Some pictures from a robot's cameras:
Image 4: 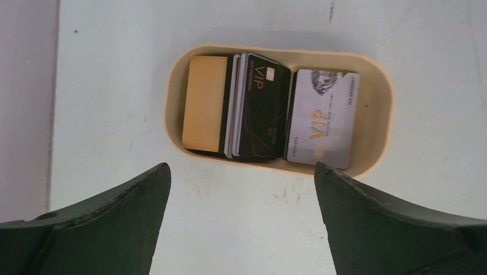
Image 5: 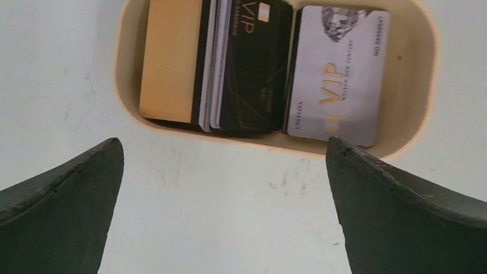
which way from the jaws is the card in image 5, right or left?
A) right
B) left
A) right
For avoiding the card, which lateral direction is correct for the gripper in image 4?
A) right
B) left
B) left
